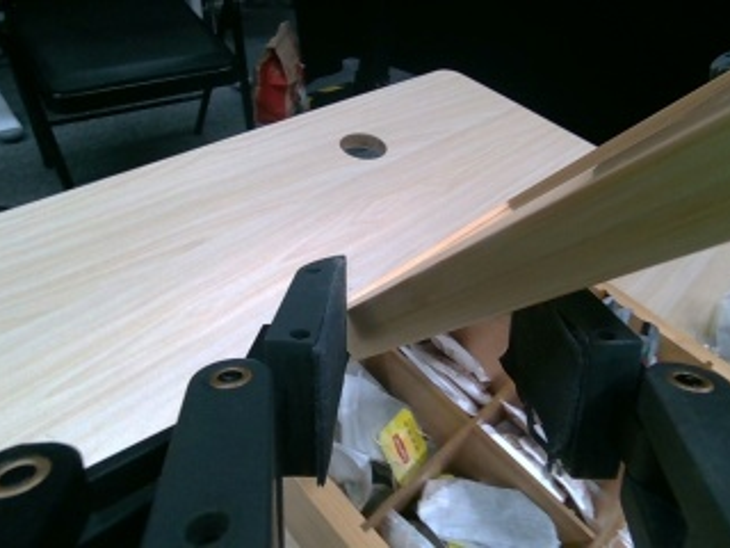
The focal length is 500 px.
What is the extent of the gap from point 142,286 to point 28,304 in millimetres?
70

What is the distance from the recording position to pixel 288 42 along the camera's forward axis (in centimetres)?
154.7

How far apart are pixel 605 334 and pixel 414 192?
1.355 ft

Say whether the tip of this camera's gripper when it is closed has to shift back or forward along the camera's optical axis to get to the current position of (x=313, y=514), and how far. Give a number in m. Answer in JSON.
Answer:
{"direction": "forward", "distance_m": 0.095}

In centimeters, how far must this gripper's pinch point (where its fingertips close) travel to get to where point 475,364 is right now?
16.5

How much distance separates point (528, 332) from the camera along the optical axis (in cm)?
9.4

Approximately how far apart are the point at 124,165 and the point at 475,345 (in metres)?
1.390

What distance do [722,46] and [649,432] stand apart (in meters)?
1.046

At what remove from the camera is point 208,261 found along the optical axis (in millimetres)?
385

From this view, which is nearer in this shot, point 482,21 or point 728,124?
point 728,124

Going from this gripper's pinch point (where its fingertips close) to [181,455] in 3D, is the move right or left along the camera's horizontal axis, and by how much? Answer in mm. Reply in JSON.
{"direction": "left", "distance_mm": 37}

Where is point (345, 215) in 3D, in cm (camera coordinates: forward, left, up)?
(44.1, 1.7, 5.2)

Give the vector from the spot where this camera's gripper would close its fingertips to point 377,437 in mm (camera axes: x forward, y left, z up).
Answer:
(117, 10, -69)

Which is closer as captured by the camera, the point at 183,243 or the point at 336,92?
the point at 183,243

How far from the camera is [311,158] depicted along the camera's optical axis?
0.497 meters

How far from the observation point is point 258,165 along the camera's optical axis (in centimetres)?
47.8

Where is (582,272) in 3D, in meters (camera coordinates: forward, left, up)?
(0.066, -0.030, 0.000)

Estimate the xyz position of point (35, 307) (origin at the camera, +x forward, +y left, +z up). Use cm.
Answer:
(33.7, 21.9, -2.2)

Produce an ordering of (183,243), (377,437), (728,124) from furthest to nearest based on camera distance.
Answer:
(183,243)
(377,437)
(728,124)

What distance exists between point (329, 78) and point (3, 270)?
1.695 m

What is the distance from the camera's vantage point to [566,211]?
0.208ft

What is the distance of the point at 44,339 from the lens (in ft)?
1.054

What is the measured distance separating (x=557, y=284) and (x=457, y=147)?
1.648 feet

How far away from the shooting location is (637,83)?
0.985 metres

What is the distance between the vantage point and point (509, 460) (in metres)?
0.222

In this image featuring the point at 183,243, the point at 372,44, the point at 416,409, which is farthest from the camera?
the point at 372,44

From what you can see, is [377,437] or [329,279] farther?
[377,437]
